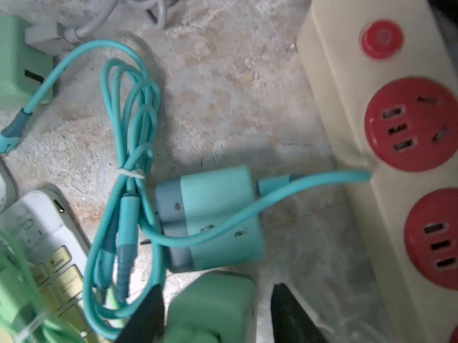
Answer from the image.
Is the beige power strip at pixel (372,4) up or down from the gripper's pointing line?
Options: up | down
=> up
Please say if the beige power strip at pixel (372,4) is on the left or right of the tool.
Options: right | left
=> right
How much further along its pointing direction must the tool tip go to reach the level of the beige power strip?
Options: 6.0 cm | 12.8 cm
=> 6.0 cm
